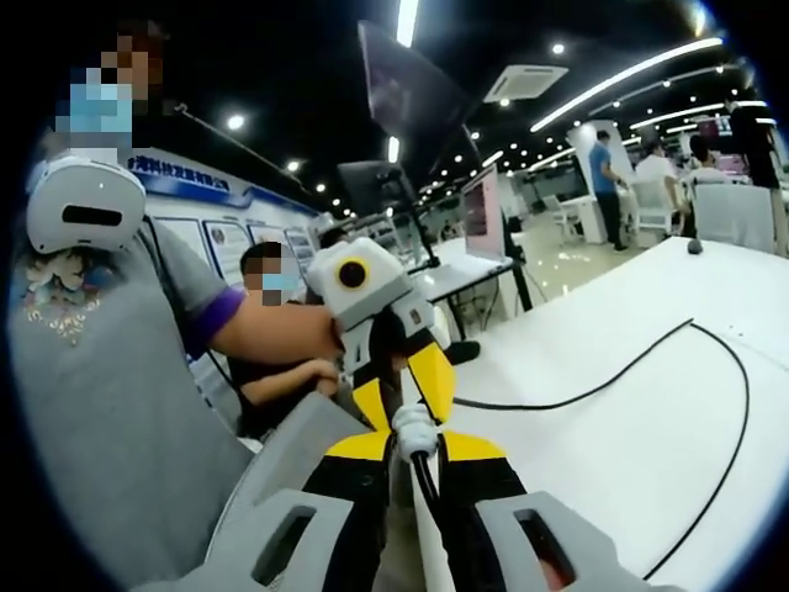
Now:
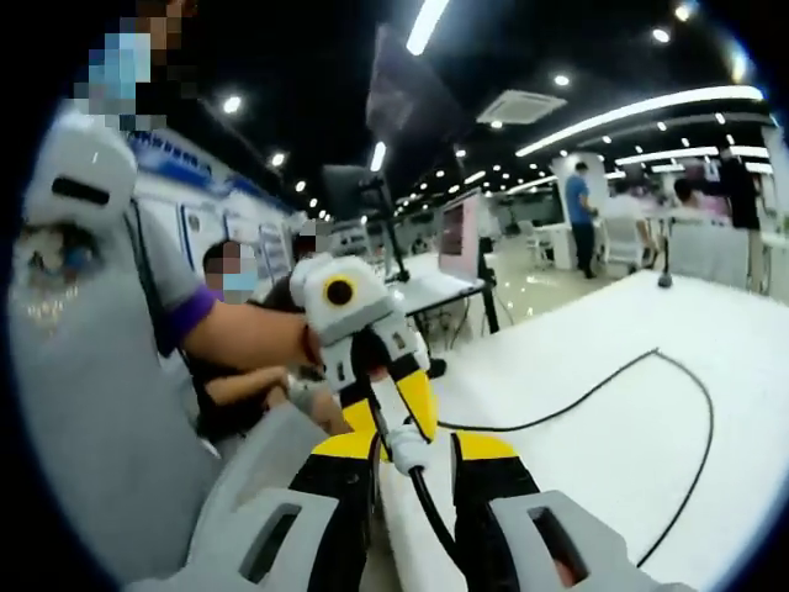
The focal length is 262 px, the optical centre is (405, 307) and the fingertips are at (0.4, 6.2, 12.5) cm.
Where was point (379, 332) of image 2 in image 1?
[397, 311]
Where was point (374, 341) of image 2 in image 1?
[394, 321]
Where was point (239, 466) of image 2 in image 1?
[263, 463]
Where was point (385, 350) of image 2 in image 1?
[402, 329]
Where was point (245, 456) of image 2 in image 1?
[270, 452]
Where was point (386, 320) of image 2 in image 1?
[404, 298]
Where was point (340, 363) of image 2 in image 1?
[358, 345]
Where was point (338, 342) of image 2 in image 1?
[358, 325]
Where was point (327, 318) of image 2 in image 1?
[344, 303]
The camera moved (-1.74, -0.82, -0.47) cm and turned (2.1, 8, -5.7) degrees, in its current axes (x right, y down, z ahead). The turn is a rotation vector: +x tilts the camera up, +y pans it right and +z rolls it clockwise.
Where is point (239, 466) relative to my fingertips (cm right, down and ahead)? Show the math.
Same point in image 1: (263, 463)
Lens distortion: too large to triangulate
Depth by eye: about 19.5 cm
Right of the camera: about -17.4 cm
Down from the camera: about 16.7 cm
From the fingertips = (right, down, depth) - fingertips = (-17.4, 16.7, 19.5) - (0.4, 6.2, 12.5) = (-17.8, 10.5, 7.0) cm
If I closed now, would that point be between the fingertips? no
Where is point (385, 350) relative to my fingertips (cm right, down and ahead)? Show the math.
Same point in image 1: (402, 329)
Lens distortion: small
Without the rotation = (402, 329) rotated by (-2.1, -8, 5.7) degrees = (362, 337)
Parallax in x = 362 - 385 = -23 px
Pixels from centre = 362 - 405 = -43 px
Depth = (focal length * move right - pixels from centre * move ahead) / parallax = (262 * (-1.74) - (-43) * (-0.47)) / (-23) = (-455.88 - 20.21) / (-23) = -476.09 / (-23) = 20.7 cm
Right of the camera = (x - centre x) * depth / focal length = (385 - 405) * 20.7 / 262 = -1.6 cm
Down from the camera = (y - centre y) * depth / focal length = (350 - 307) * 20.7 / 262 = 3.4 cm
From the fingertips = (right, down, depth) - fingertips = (-1.6, 3.4, 20.7) - (0.4, 6.2, 12.5) = (-2.0, -2.8, 8.2) cm
If I closed now, would that point be between the fingertips? no
